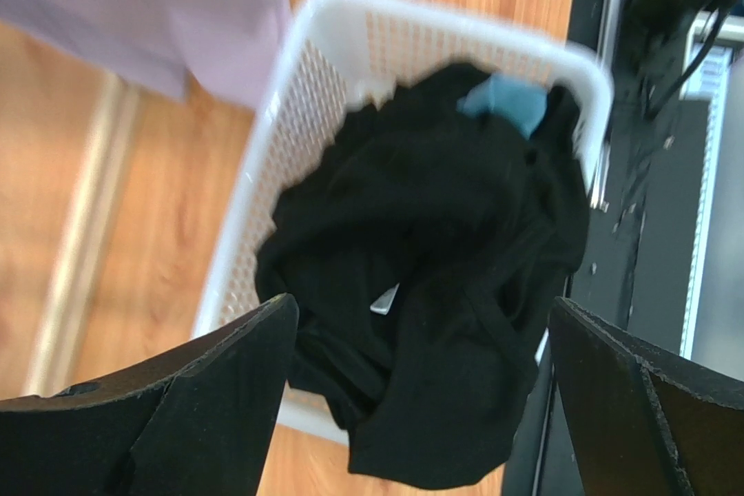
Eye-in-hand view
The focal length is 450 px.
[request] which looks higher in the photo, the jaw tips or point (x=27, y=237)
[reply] point (x=27, y=237)
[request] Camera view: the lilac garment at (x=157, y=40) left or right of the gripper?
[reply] left
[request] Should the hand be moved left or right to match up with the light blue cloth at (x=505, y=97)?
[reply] right
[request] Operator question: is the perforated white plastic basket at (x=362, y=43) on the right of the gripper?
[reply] no
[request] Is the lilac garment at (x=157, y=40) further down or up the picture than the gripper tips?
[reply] up
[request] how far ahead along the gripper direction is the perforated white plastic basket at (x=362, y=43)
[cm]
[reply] 32.4 cm
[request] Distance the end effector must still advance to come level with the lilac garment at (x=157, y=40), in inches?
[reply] 12.9 in
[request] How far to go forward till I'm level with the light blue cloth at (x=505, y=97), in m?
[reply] 0.234 m
